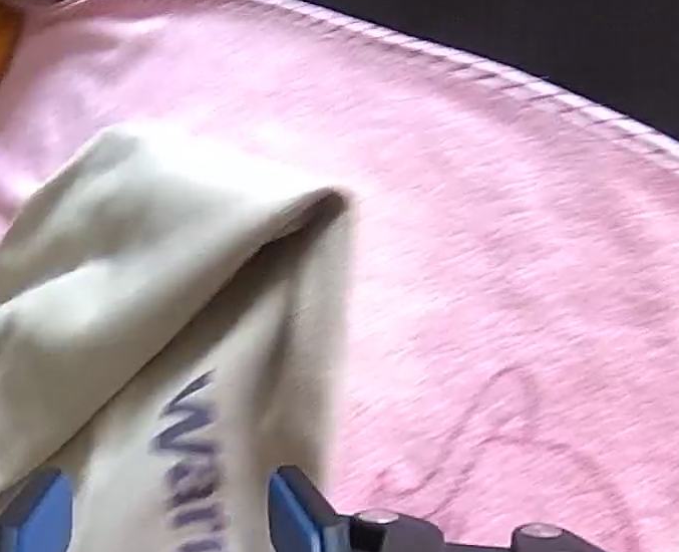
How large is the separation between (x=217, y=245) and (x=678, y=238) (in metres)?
0.119

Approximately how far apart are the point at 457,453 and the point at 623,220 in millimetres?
70

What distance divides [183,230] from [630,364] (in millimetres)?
125

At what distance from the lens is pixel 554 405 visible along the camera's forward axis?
0.563 feet

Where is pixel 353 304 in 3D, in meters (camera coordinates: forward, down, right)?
(0.213, 0.008, 0.004)

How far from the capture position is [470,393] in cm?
18.5

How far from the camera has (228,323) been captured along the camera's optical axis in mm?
206

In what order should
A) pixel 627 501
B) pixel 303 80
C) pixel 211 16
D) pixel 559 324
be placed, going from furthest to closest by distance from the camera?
1. pixel 211 16
2. pixel 303 80
3. pixel 559 324
4. pixel 627 501

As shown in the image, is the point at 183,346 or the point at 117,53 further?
the point at 117,53

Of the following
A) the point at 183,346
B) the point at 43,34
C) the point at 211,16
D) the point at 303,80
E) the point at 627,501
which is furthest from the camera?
the point at 43,34

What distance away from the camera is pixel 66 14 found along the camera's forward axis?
1.220 feet

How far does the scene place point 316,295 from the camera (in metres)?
0.206

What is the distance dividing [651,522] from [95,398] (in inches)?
6.27

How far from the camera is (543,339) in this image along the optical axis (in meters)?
0.179

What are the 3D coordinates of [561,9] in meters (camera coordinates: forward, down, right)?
(0.205, -0.078, 0.069)

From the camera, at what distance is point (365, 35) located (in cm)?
24.3

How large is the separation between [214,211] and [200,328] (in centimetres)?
3.4

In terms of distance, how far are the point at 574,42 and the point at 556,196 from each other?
4.9 centimetres

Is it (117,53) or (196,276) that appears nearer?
(196,276)

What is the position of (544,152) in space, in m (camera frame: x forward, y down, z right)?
(0.194, -0.033, 0.056)

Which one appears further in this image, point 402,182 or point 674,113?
point 402,182

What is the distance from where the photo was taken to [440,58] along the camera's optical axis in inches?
8.76

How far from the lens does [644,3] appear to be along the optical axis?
190 mm
